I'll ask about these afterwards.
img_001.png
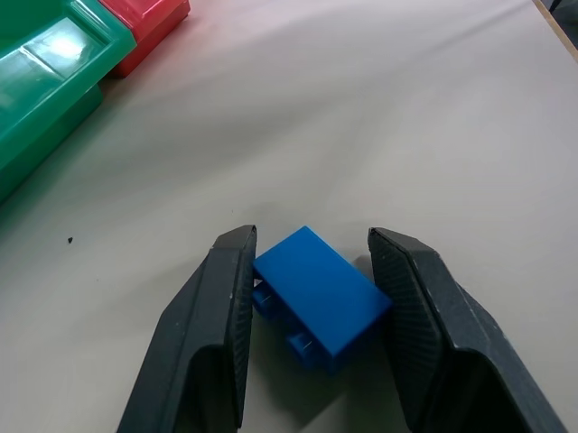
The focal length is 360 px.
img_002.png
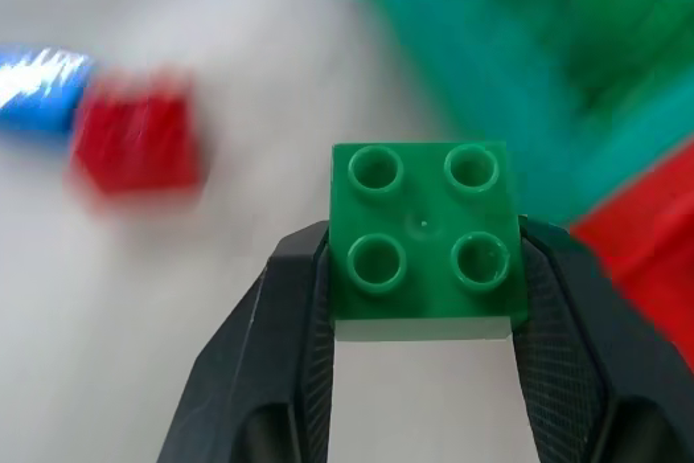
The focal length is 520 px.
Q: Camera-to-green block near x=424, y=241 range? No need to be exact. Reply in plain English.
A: The distance between the lens and the green block near x=424, y=241 is 9 cm.
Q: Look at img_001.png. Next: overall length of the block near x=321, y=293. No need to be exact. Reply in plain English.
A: At its longest, the block near x=321, y=293 measures roughly 3 cm.
